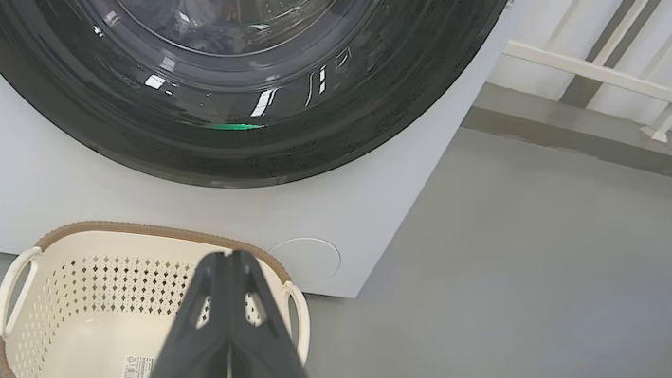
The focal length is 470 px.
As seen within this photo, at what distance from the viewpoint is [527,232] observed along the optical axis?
1014mm

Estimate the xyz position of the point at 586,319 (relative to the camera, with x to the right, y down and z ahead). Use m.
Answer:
(0.400, 0.214, 0.847)

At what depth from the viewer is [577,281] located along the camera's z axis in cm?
93.0

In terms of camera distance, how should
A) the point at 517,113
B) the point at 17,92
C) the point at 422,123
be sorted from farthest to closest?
the point at 517,113, the point at 422,123, the point at 17,92

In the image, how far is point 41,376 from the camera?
1.458 feet

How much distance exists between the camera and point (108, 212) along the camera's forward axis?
505mm

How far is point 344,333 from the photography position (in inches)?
25.28

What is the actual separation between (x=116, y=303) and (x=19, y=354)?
0.142m

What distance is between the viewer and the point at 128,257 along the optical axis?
501 millimetres

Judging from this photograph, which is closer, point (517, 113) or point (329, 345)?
point (329, 345)

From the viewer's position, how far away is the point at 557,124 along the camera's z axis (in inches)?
56.25

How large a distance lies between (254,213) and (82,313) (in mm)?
239

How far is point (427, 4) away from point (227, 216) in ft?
1.017

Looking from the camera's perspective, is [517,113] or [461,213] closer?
[461,213]

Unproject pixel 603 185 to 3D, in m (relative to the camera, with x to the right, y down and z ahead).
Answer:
(0.667, -0.009, 1.329)

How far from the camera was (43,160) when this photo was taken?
17.49 inches

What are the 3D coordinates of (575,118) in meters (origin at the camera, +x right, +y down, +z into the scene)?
(0.681, -0.203, 1.498)

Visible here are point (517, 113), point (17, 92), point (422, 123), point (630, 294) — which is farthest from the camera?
point (517, 113)

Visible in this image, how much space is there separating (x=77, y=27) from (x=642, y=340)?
3.116 feet

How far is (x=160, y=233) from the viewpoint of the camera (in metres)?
0.500

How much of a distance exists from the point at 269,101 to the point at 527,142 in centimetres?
113.4

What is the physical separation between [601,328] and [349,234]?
0.507 meters

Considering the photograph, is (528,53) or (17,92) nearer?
(17,92)
